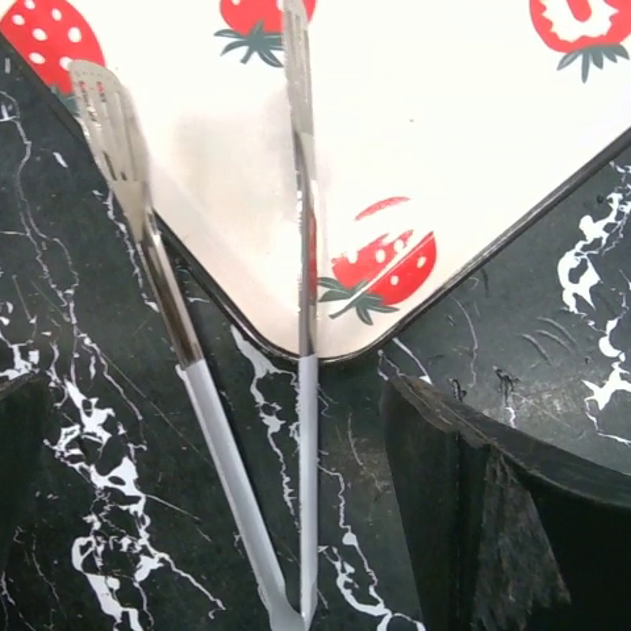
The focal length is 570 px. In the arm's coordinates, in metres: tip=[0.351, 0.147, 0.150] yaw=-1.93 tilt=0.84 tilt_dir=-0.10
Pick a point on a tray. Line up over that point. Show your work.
Tray: pixel (476, 158)
Where the gripper would land: (292, 340)
Offset right in the image ≈ 0.080 m
Offset up in the image ≈ 0.082 m
Image right, in the arm's axes = (cos(yaw), sin(yaw)) = (cos(-1.93), sin(-1.93)) = (-0.352, -0.936)
Image up, in the arm's axes = (-sin(yaw), cos(yaw)) = (0.936, -0.352)
Move = offset right * image right + offset up * image up = 0.080 * (-0.352, -0.936) + 0.082 * (0.936, -0.352) = (0.049, -0.104) m
Goal = tip + move = (0.351, 0.147) + (0.049, -0.104) = (0.400, 0.043) m
Distance to move = sqrt(0.049^2 + (-0.104)^2) = 0.115 m
Lined up already (within 0.02 m)? 0.115 >= 0.02, so no
